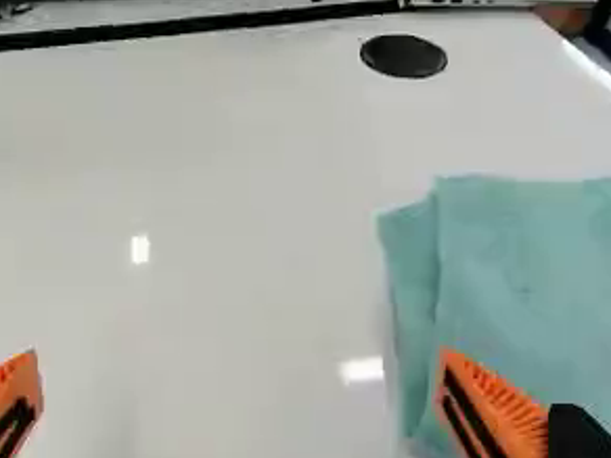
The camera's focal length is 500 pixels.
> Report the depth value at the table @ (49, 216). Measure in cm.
Approximately 35.2 centimetres
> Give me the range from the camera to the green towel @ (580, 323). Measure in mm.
Approximately 311 millimetres
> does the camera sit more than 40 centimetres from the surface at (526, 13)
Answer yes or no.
Yes
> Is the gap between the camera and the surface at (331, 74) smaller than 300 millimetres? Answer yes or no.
No
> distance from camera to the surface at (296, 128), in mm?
Approximately 459 millimetres
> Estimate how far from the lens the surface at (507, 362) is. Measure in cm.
Approximately 28.2 centimetres
